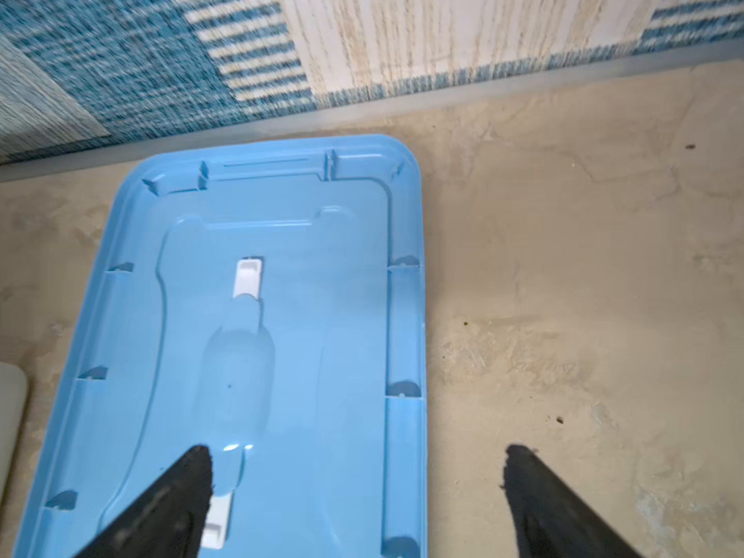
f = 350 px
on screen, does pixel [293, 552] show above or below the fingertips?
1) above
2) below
2
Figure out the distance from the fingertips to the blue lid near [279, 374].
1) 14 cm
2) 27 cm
1
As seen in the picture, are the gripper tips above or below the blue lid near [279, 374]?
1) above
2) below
2
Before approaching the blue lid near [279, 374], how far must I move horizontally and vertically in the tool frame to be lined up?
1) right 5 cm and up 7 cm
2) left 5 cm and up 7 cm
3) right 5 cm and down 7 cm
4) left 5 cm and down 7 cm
4
